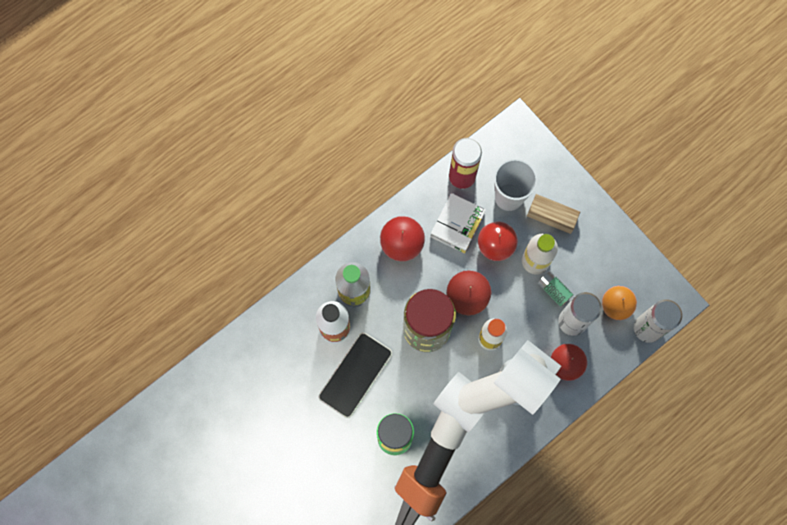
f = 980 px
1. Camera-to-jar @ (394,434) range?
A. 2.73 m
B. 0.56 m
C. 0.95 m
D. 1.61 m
D
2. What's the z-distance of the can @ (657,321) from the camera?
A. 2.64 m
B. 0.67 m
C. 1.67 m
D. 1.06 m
C
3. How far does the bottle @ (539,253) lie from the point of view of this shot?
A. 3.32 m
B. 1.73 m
B
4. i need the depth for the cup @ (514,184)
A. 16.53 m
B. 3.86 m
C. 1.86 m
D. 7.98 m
C
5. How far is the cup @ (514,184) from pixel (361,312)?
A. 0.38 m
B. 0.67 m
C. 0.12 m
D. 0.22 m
A
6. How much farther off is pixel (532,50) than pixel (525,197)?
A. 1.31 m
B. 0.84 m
B
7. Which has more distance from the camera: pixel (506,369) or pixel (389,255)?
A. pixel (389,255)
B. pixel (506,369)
A
